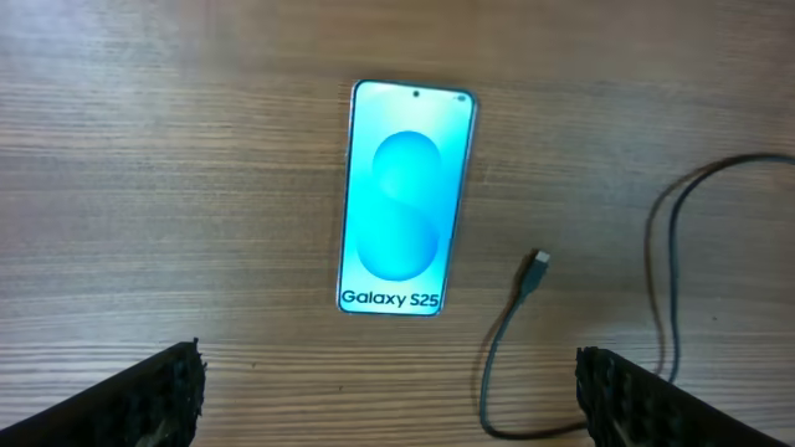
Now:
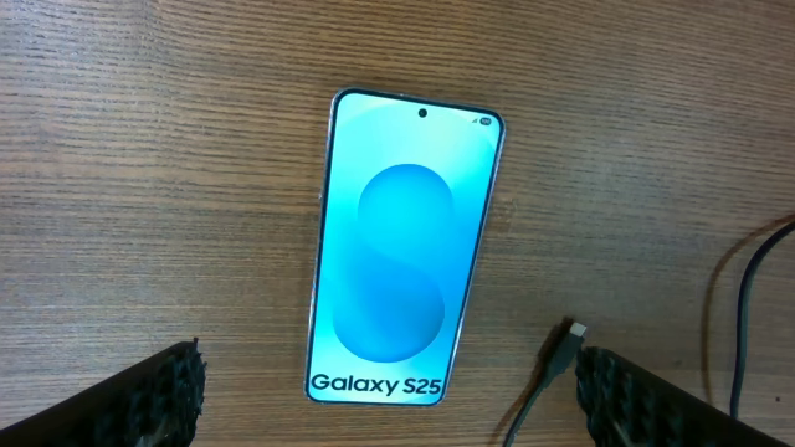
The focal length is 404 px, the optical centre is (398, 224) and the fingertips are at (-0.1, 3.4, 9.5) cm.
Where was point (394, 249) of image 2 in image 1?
[400, 194]
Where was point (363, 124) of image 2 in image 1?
[374, 104]
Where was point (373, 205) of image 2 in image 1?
[383, 162]
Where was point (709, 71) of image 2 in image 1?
[633, 56]
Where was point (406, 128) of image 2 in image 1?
[405, 105]
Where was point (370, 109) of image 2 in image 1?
[379, 93]
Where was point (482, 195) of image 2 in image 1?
[461, 153]
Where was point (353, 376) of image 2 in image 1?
[372, 292]
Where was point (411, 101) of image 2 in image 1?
[407, 85]
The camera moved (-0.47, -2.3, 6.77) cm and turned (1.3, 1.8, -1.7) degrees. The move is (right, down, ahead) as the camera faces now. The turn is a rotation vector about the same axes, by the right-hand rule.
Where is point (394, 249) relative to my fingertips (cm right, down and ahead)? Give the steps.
Same point in image 1: (400, 194)
Lens distortion: small
Without the rotation = (400, 194) rotated by (-1.3, -1.8, 1.7) degrees = (388, 203)
Shift in y = 203 - 249 = -46 px
Pixels from centre = 203 - 224 = -21 px
Depth = (focal length * move down - pixels from centre * move ahead) / shift = (404 * (-2.3) - (-21) * 6.77) / (-46) = (-929.2 - (-142.17)) / (-46) = -787.03 / (-46) = 17.1 cm
Right of the camera = (x - centre x) * depth / focal length = (394 - 398) * 17.1 / 404 = -0.2 cm
Down from the camera = (y - centre y) * depth / focal length = (249 - 224) * 17.1 / 404 = 1.1 cm
Offset = (right, down, depth) - fingertips = (-0.2, 1.1, 17.1) - (-0.1, 3.4, 9.5) = (-0.1, -2.3, 7.6) cm
Between the fingers? no
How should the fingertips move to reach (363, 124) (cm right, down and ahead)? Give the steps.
Same point in image 1: (374, 104)
Lens distortion: small
Without the rotation = (374, 104) rotated by (-1.3, -1.8, 1.7) degrees = (365, 113)
Shift in y = 113 - 124 = -11 px
Pixels from centre = 113 - 224 = -111 px
Depth = (focal length * move down - pixels from centre * move ahead) / shift = (404 * (-2.3) - (-111) * 6.77) / (-11) = (-929.2 - (-751.47)) / (-11) = -177.73 / (-11) = 16.2 cm
Right of the camera = (x - centre x) * depth / focal length = (363 - 398) * 16.2 / 404 = -1.4 cm
Down from the camera = (y - centre y) * depth / focal length = (124 - 224) * 16.2 / 404 = -4.0 cm
Offset = (right, down, depth) - fingertips = (-1.4, -4.0, 16.2) - (-0.1, 3.4, 9.5) = (-1.3, -7.4, 6.7) cm
Between the fingers? no
